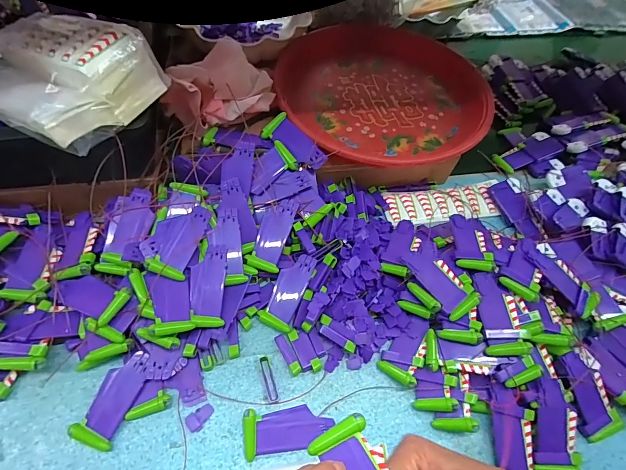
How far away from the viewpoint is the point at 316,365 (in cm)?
36.9

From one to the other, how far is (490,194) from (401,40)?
317 millimetres

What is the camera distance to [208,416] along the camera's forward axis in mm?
347

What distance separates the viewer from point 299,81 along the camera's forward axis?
0.528 meters

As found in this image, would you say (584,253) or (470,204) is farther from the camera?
(470,204)

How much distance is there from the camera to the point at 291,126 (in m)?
0.443

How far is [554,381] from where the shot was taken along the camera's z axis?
0.349 m

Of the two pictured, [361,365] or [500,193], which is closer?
[361,365]

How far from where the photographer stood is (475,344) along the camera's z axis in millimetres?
363

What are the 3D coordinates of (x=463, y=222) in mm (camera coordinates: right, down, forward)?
(196, -17, 450)

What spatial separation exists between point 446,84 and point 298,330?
45.2cm

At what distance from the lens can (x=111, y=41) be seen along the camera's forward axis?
1.016 ft

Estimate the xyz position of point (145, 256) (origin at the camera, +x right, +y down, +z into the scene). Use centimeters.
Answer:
(-18.0, 2.3, 37.3)

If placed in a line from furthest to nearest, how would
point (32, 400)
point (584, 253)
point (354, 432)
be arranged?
point (584, 253), point (32, 400), point (354, 432)

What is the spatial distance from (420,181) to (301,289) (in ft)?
0.837

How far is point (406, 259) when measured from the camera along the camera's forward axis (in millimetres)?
406

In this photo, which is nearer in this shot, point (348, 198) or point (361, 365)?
point (361, 365)

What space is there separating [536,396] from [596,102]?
58.4 centimetres

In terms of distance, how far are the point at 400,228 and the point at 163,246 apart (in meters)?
0.293

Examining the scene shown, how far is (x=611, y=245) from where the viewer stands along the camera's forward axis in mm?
421

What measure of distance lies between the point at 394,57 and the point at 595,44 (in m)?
0.794

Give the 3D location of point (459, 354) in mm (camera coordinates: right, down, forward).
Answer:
(157, 128, 371)

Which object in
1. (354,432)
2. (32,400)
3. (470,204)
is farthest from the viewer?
(470,204)
